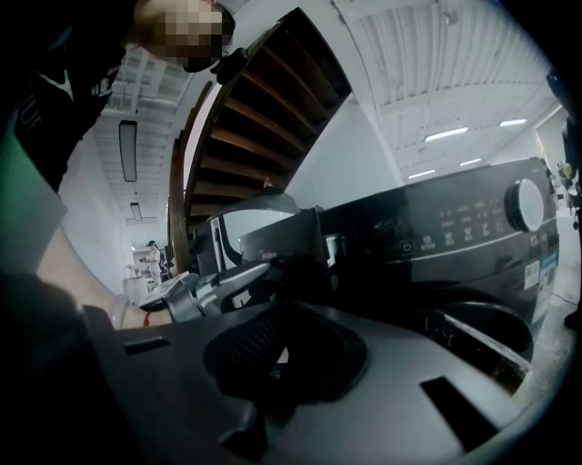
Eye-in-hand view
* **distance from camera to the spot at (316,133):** 158 centimeters
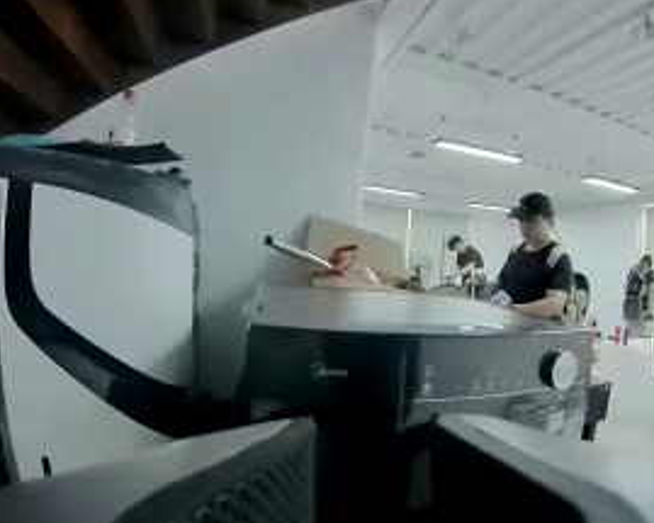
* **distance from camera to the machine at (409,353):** 48 centimeters
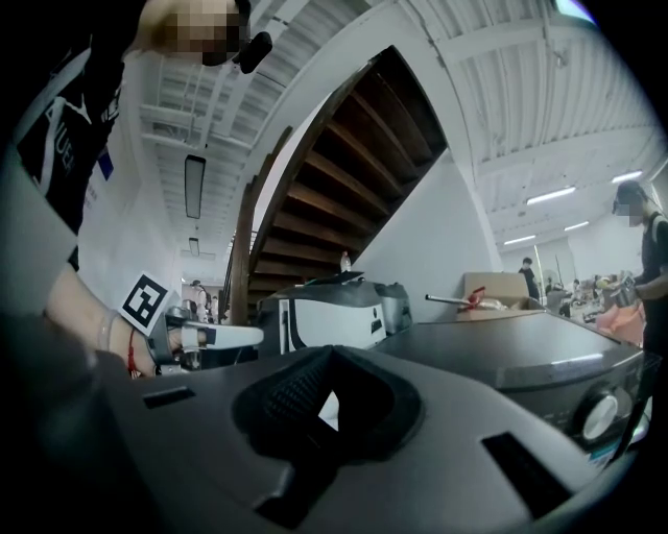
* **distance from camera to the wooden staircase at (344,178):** 124 centimeters
